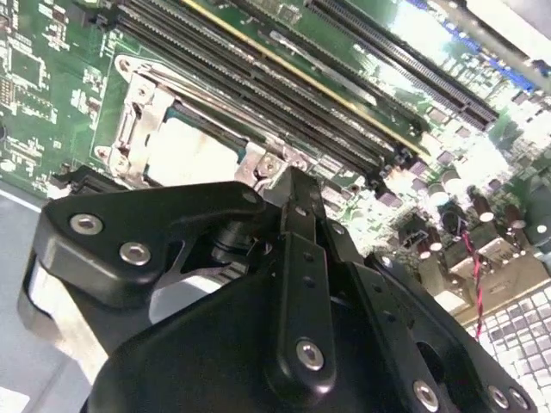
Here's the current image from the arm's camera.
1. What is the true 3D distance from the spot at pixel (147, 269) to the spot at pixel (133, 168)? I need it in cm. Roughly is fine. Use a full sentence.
In the real scene, the spot at pixel (147, 269) and the spot at pixel (133, 168) are separated by 13 cm, point to point.
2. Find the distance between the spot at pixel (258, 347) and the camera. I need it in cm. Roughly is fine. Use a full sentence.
In this image, the depth of the spot at pixel (258, 347) is roughly 7 cm.
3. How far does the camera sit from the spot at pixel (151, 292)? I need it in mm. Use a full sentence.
The spot at pixel (151, 292) has a depth from the camera of 72 mm.
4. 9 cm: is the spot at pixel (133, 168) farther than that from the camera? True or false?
true
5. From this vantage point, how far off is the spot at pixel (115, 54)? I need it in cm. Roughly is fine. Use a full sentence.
The spot at pixel (115, 54) appears at a camera distance of 16 cm.
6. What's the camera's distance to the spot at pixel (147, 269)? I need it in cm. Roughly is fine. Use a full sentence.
The range from the camera to the spot at pixel (147, 269) is 7 cm.
